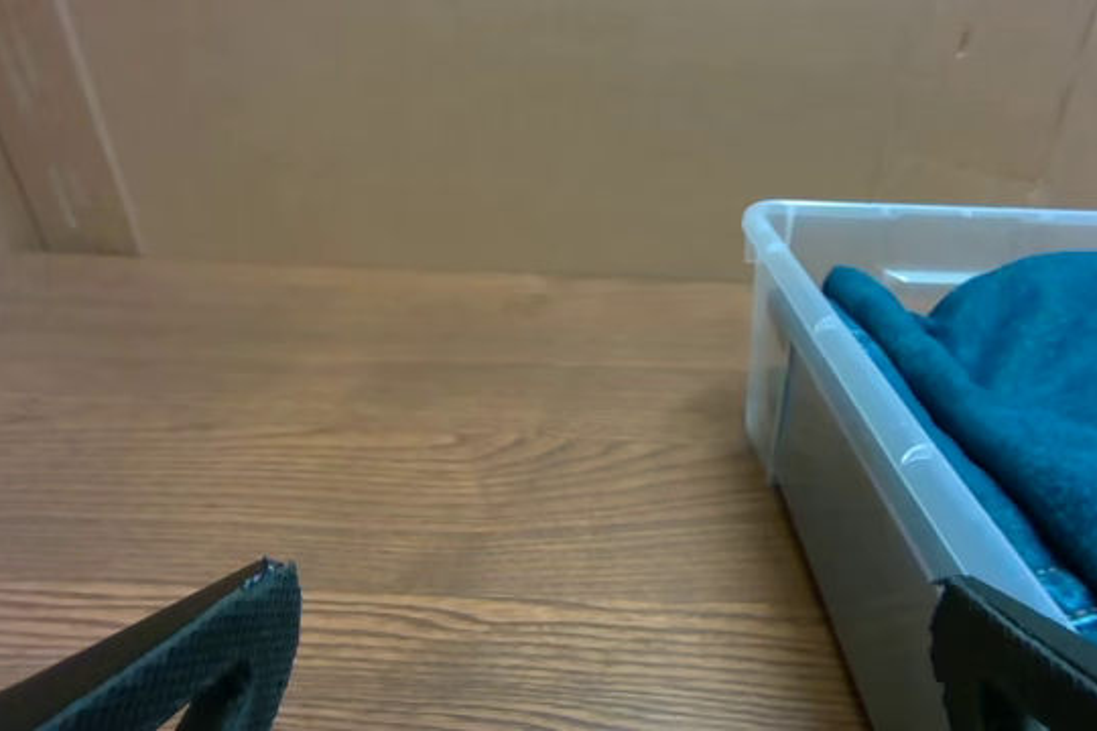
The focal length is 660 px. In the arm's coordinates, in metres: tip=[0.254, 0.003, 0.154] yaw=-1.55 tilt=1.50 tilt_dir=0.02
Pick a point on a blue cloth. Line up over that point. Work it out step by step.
Blue cloth: pixel (1079, 366)
Where the gripper would land: below the picture
Offset right in the picture ~ 0.201 m
Offset up in the picture ~ 0.174 m
Picture right, in the arm's axes = (cos(yaw), sin(yaw)) = (cos(-1.55), sin(-1.55)) = (0.021, -1.000)
Picture up, in the arm's axes = (-sin(yaw), cos(yaw)) = (1.000, 0.021)
Move = offset right * picture right + offset up * picture up = 0.201 * (0.021, -1.000) + 0.174 * (1.000, 0.021) = (0.178, -0.197) m
Goal = tip + move = (0.254, 0.003) + (0.178, -0.197) = (0.432, -0.194) m
Distance to move = sqrt(0.178**2 + (-0.197)**2) = 0.266 m
Lined up before moving (within 0.02 m)? 0.266 >= 0.02, so no
